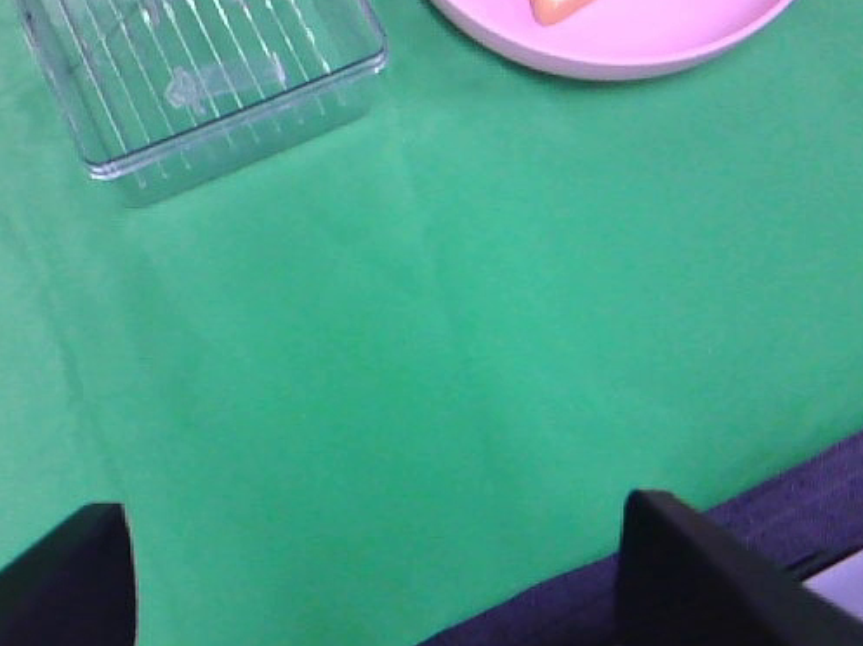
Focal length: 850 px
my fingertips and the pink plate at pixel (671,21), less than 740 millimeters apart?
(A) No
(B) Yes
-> (B)
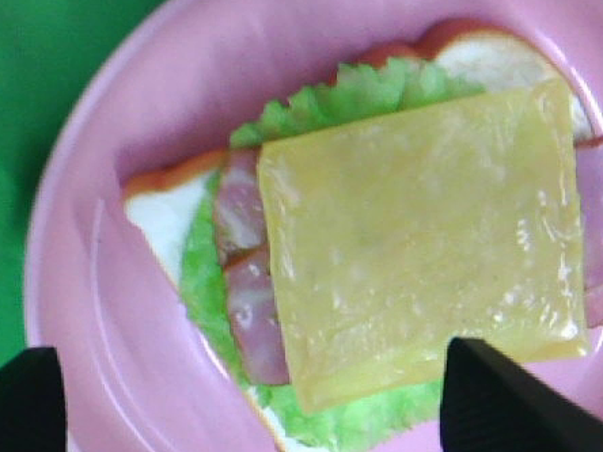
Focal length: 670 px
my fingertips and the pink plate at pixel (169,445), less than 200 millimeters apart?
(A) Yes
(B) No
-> (A)
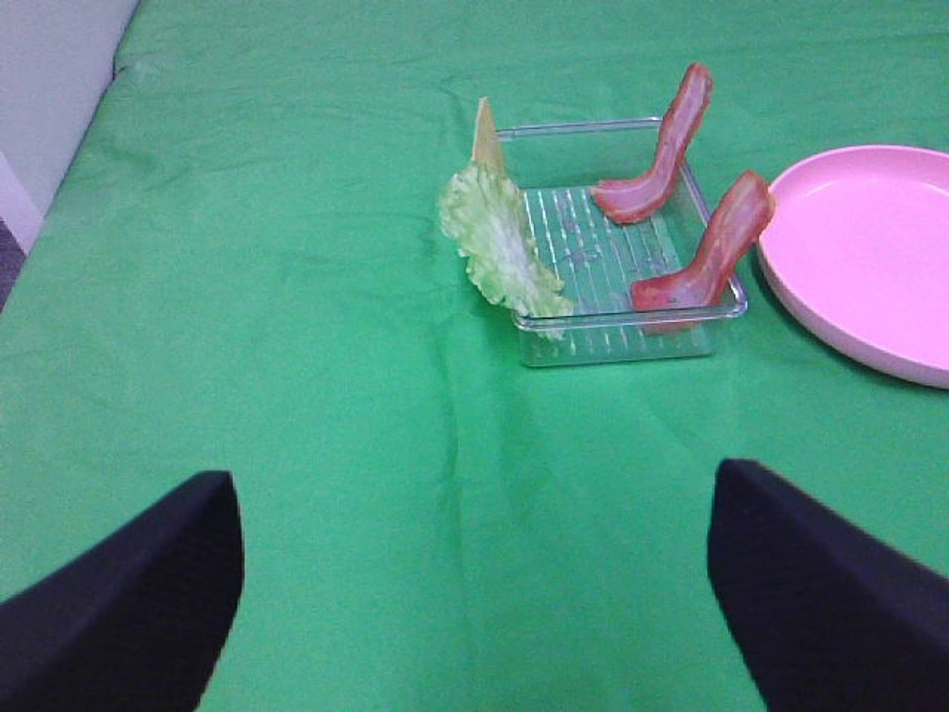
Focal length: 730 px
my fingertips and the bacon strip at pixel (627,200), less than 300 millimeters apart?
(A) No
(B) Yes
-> (A)
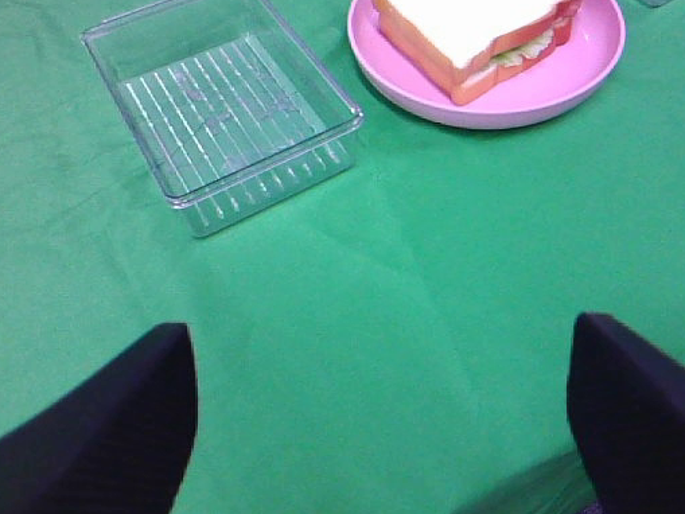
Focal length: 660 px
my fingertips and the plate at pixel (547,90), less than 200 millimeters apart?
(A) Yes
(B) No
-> (B)
